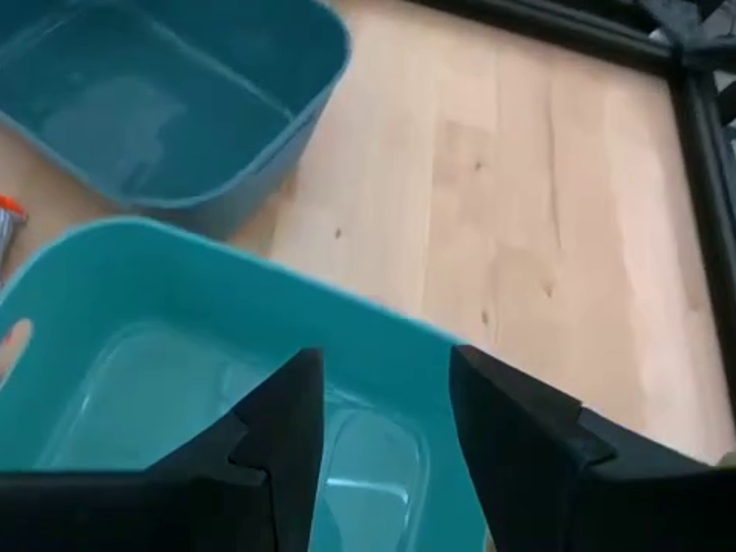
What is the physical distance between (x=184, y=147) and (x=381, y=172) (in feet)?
0.404

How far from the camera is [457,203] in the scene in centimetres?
33.2

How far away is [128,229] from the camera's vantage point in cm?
18.3

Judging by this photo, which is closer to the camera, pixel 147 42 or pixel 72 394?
pixel 72 394

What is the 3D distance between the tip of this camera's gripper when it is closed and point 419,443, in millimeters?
161

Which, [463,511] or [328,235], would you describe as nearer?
[463,511]

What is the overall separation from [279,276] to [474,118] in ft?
0.783

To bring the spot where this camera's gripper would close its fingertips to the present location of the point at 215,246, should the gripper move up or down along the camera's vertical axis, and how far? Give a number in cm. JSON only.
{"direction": "up", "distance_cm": 3.1}

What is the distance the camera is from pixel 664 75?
1.478ft

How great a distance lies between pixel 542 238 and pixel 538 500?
0.292m

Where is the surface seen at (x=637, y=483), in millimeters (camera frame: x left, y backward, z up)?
(-27, -51, -21)

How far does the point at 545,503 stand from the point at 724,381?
0.338m

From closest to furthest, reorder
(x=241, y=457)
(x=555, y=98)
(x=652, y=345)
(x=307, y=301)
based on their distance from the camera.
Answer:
(x=241, y=457)
(x=307, y=301)
(x=652, y=345)
(x=555, y=98)

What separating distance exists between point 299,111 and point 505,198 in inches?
5.89

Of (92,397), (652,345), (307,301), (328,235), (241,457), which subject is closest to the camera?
(241,457)

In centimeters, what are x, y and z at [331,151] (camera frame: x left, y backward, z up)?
(2.4, -32.3, 8.1)

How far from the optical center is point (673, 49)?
0.438 m

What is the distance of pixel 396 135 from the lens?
342mm

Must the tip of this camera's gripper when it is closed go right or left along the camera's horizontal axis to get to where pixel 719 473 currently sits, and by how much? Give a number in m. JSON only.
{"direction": "right", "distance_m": 0.024}

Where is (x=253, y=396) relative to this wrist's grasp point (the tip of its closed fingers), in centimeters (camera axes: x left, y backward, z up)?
(2.2, 3.1, 0.0)

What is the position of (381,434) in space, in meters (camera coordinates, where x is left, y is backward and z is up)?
(-0.006, -0.252, -0.080)

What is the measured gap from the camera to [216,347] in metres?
0.247

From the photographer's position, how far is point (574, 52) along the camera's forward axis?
0.433 metres

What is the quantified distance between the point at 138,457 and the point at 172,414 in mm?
23

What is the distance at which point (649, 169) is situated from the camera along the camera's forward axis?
0.396m

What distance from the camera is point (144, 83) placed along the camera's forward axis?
0.989 ft

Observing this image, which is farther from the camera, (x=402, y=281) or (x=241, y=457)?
(x=402, y=281)
